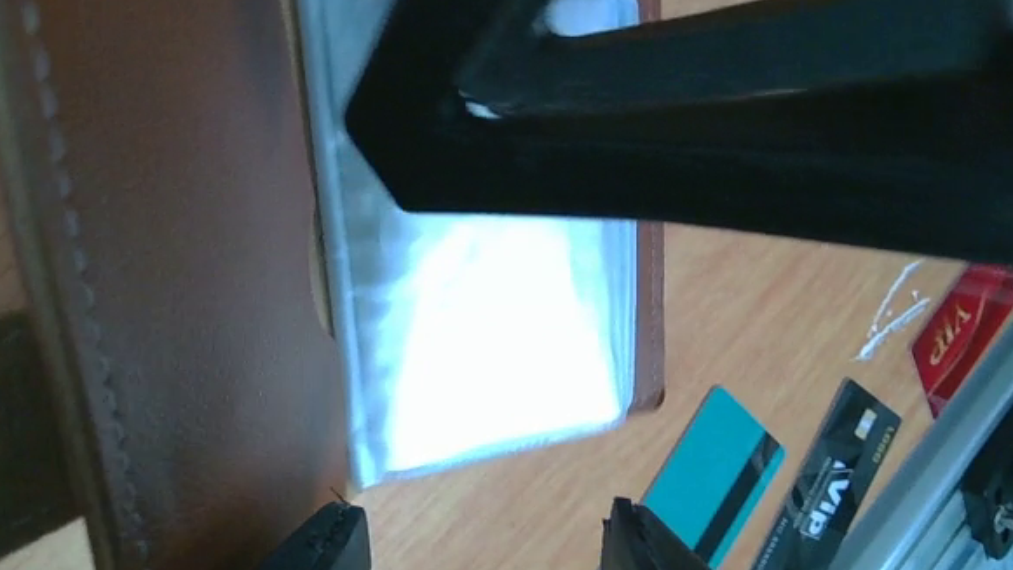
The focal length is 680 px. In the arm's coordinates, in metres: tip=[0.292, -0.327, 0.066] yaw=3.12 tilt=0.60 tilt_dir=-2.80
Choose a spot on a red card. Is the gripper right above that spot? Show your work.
Red card: at (977, 305)
Spot straight below the gripper: (353, 417)
Offset right in the image ≈ 0.273 m
Offset up in the image ≈ -0.013 m, ignoring height (the point only appears above the landing spot because of the viewpoint)
Image right, in the arm's axes = (cos(yaw), sin(yaw)) = (cos(3.12), sin(3.12)) = (-1.000, 0.022)
Image up, in the arm's axes = (-sin(yaw), cos(yaw)) = (-0.022, -1.000)
Move = offset right × image right + offset up × image up = 0.273 × (-1.000, 0.022) + (-0.013) × (-0.022, -1.000) = (-0.273, 0.019) m
New position = tip + move = (0.292, -0.327) + (-0.273, 0.019) = (0.019, -0.308) m
Length of the move = √((-0.273)² + 0.019²) = 0.274 m
Lined up (within 0.02 m)? 0.274 ≥ 0.02, so no
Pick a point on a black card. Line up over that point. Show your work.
Black card: at (856, 434)
Spot straight below the gripper: (353, 417)
Offset right in the image ≈ 0.198 m
Offset up in the image ≈ -0.054 m
Image right, in the arm's axes = (cos(yaw), sin(yaw)) = (cos(3.12), sin(3.12)) = (-1.000, 0.022)
Image up, in the arm's axes = (-sin(yaw), cos(yaw)) = (-0.022, -1.000)
Move = offset right × image right + offset up × image up = 0.198 × (-1.000, 0.022) + (-0.054) × (-0.022, -1.000) = (-0.197, 0.058) m
New position = tip + move = (0.292, -0.327) + (-0.197, 0.058) = (0.095, -0.269) m
Length of the move = √((-0.197)² + 0.058²) = 0.205 m
Lined up already (within 0.02 m)? 0.205 ≥ 0.02, so no
